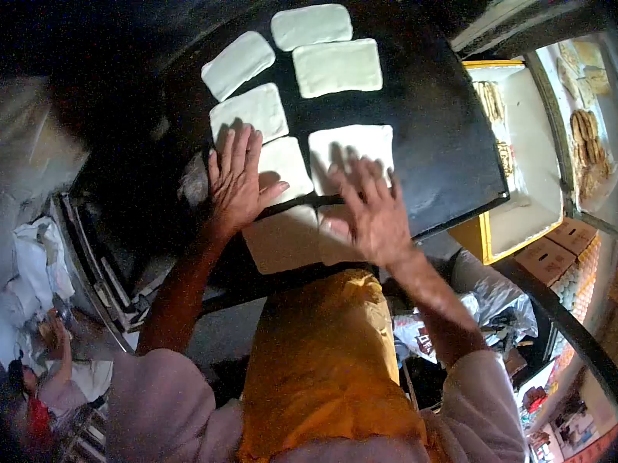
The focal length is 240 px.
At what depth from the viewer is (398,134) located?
0.379 meters

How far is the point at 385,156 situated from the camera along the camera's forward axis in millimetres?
381

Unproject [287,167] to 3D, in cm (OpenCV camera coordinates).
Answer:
(-3.8, -11.4, 41.0)

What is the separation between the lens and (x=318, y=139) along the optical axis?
39.4 cm

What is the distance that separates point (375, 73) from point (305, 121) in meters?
0.164

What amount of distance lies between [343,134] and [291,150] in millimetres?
97

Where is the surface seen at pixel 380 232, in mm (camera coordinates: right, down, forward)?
(103, 2, 335)

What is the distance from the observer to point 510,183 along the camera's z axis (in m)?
0.704

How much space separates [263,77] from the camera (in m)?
0.377

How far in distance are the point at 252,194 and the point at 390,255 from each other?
0.239m

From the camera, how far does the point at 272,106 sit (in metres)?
0.387

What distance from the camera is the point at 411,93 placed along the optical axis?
36.0 cm

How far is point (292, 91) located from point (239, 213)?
239 mm

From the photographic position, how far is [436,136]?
14.65 inches

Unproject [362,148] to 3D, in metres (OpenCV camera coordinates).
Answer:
(0.091, -0.142, 0.384)

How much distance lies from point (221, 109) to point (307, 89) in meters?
0.174

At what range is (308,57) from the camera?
1.149 feet

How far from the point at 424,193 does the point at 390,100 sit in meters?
0.184
